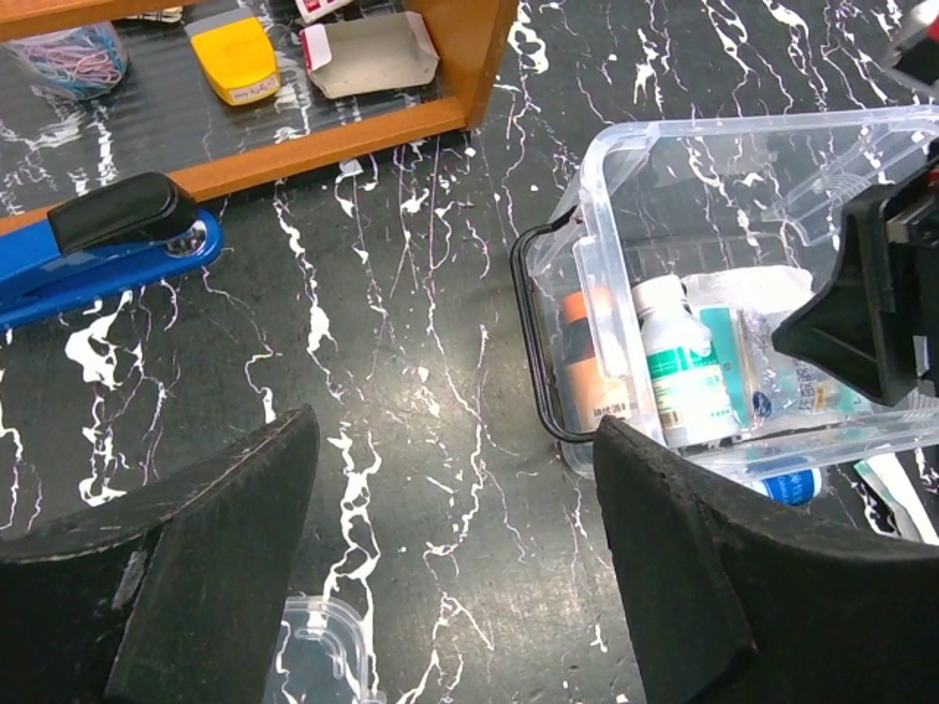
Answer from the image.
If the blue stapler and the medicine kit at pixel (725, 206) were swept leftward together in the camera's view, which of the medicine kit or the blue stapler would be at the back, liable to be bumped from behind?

the medicine kit

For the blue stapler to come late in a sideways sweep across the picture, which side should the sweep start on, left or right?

right

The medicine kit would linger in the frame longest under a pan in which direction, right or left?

right

